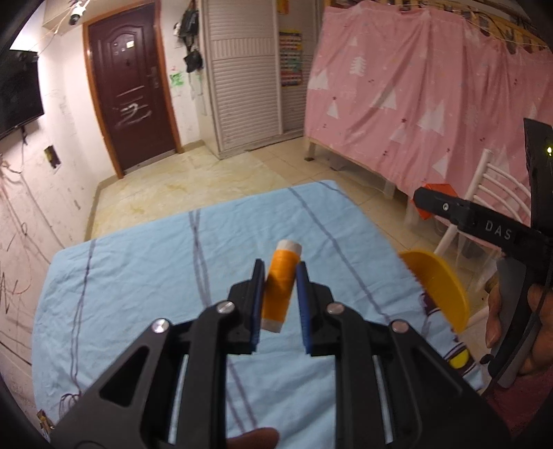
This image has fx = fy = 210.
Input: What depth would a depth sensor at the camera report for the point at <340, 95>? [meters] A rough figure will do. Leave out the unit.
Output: 1.4
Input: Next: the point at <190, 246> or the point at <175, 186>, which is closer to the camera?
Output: point at <190, 246>
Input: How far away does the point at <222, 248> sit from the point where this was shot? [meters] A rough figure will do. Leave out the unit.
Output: 0.3
